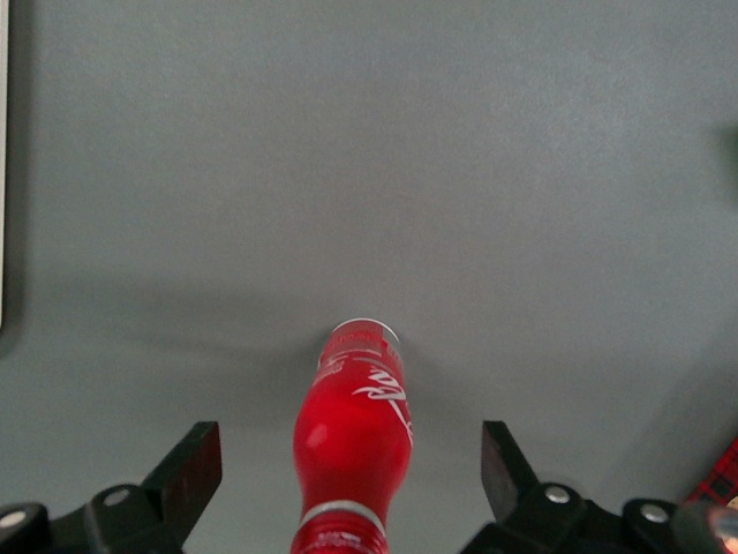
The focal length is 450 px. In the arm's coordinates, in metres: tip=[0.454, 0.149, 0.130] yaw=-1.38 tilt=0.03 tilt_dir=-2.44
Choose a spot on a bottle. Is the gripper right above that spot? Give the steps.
Bottle: at (351, 434)
Where the gripper would land: (351, 386)
Offset right in the picture ≈ 0.001 m
Offset up in the picture ≈ -0.010 m
Picture right, in the arm's axes = (cos(yaw), sin(yaw)) = (cos(-1.38), sin(-1.38)) = (0.190, -0.982)
Picture up, in the arm's axes = (-sin(yaw), cos(yaw)) = (0.982, 0.190)
Move = offset right × picture right + offset up × picture up = 0.001 × (0.190, -0.982) + (-0.010) × (0.982, 0.190) = (-0.010, -0.003) m
Goal = tip + move = (0.454, 0.149) + (-0.010, -0.003) = (0.444, 0.146) m
Distance to move = √((-0.010)² + (-0.003)²) = 0.010 m
Lined up (within 0.02 m)? 0.010 < 0.02, so yes
